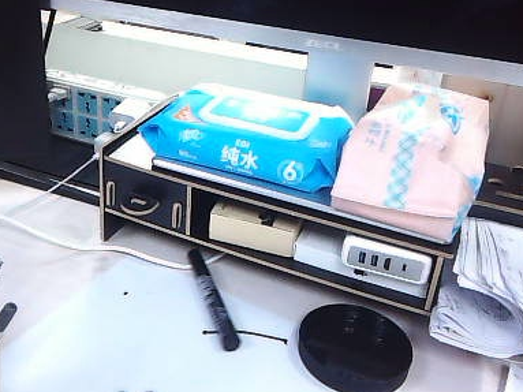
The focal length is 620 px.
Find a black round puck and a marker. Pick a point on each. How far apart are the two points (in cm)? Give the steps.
Black round puck: pixel (355, 348), depth ≈ 56.8 cm
Marker: pixel (224, 325), depth ≈ 58.7 cm
Difference across the image ≈ 12.0 cm
Depth difference = 58.7 − 56.8 = 1.9 cm
Total distance = √(difference across the image² + depth difference²) = √(12.0² + 1.9²) = 12.1 cm
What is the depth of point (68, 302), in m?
0.615
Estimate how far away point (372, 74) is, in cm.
67.6
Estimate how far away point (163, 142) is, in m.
0.637
